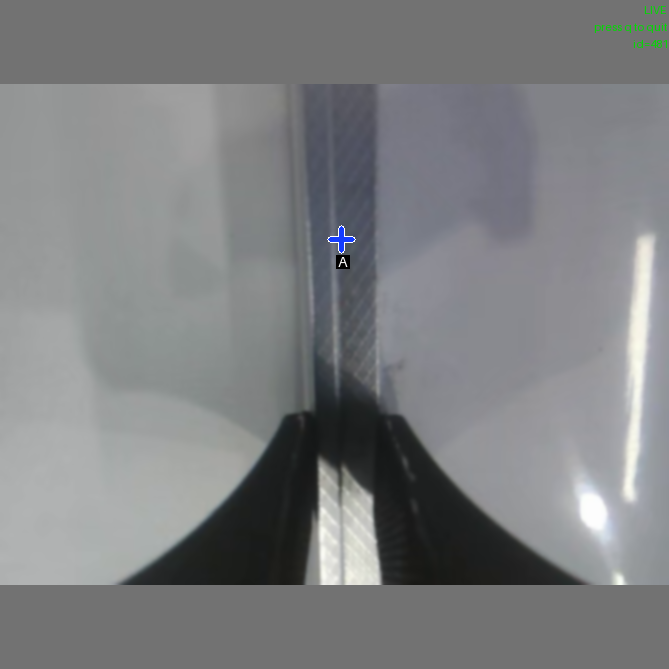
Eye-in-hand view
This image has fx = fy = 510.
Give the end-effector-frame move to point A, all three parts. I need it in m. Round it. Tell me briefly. I'd say 0.00 m left, 0.05 m up and 0.02 m forward.
